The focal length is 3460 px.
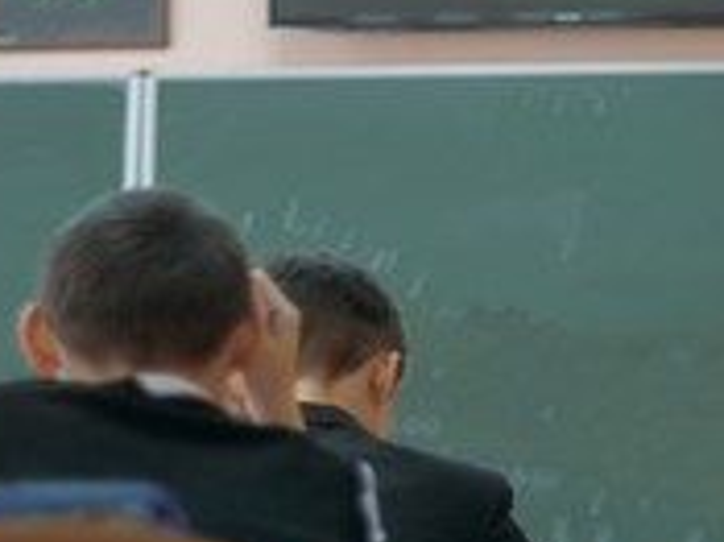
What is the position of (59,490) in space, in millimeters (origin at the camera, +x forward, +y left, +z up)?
(2197, 190, -139)

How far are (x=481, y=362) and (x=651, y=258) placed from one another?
317 millimetres

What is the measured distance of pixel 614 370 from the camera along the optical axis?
547 centimetres

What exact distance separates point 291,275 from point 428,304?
1.44m

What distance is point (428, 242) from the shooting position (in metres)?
5.55

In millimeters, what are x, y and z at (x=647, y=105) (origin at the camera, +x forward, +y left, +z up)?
(5487, -453, 263)

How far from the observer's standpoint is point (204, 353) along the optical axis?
119 inches

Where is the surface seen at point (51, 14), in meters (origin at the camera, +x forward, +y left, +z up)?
(5.72, 0.51, 0.42)

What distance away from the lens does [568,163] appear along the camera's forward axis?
18.1 ft

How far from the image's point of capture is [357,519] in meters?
2.99

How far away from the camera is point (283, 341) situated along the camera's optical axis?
3.47m

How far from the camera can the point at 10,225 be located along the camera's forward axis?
5.69 meters

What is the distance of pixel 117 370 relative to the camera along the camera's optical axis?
3.06m

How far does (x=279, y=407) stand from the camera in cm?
345

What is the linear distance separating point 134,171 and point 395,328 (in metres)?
1.59
